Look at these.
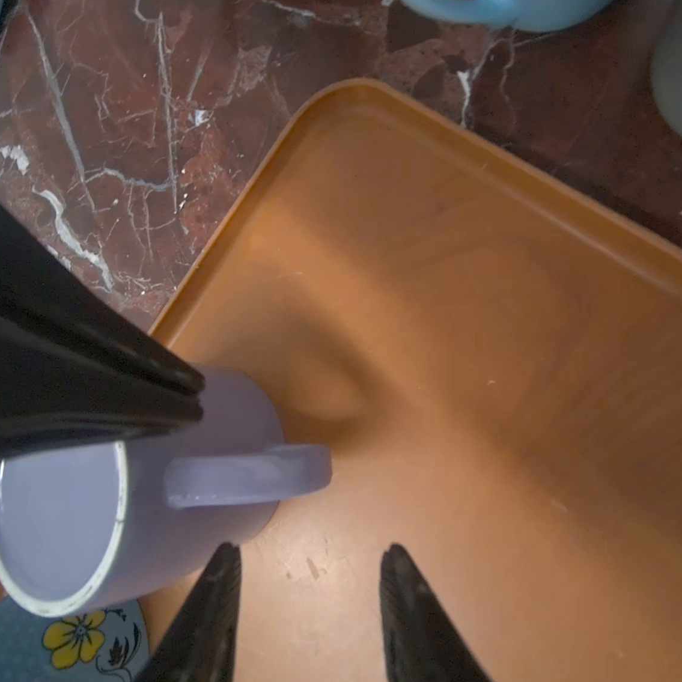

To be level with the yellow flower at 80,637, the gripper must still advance 1.9 inches.
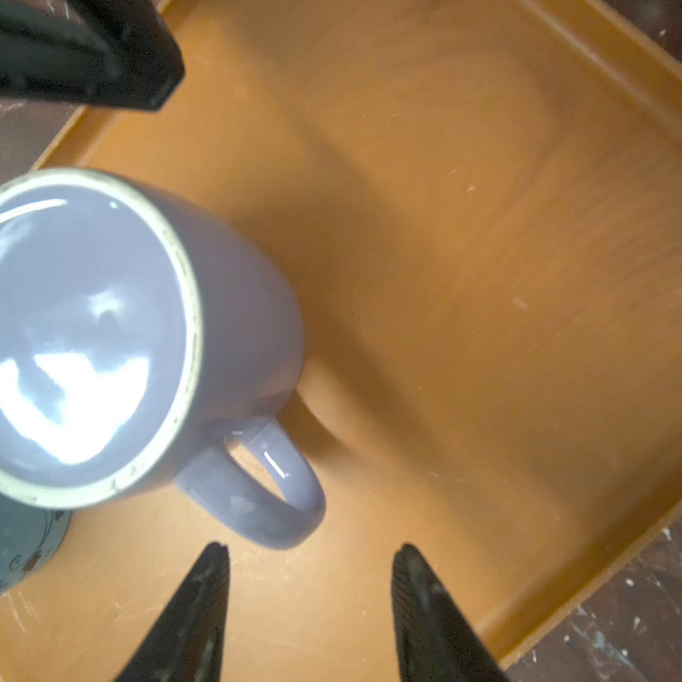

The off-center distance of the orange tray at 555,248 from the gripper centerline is 3.8 inches to the right.
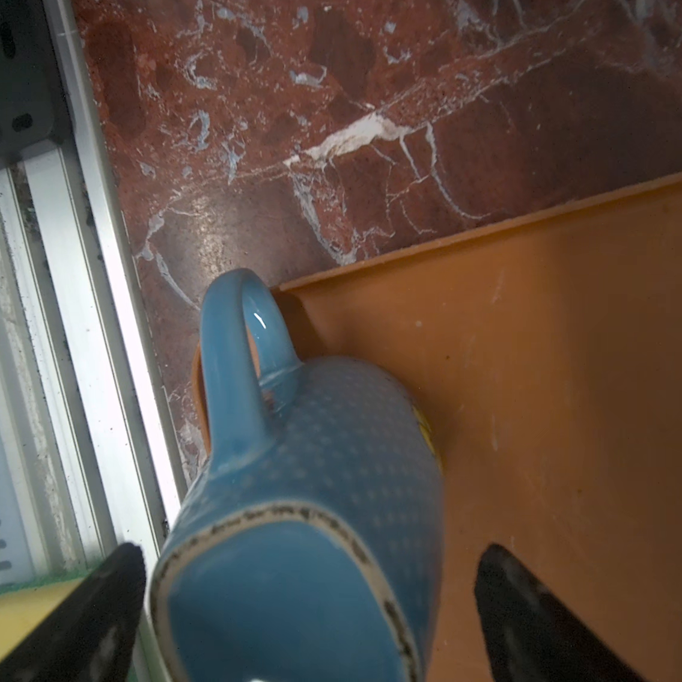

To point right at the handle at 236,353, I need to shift 0.6 inches to the left and 1.6 inches up.
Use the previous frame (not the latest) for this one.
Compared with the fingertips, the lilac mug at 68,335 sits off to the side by 2.2 inches to the left.
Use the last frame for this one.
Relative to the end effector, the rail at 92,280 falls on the left.
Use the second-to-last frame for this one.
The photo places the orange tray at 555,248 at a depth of 6.1 inches.
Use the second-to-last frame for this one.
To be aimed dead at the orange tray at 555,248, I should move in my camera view up.
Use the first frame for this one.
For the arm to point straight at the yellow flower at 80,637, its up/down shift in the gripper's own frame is 4.6 inches down.
